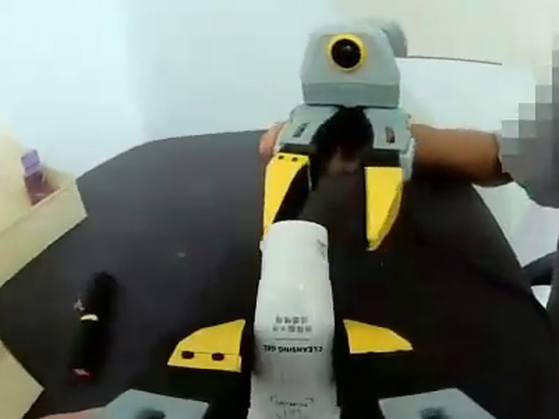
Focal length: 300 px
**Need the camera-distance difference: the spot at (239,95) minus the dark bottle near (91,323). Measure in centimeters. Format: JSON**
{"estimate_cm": 44.2}

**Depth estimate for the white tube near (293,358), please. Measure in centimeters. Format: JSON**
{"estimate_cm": 9.7}

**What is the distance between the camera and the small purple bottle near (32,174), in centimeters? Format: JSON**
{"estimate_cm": 28.2}

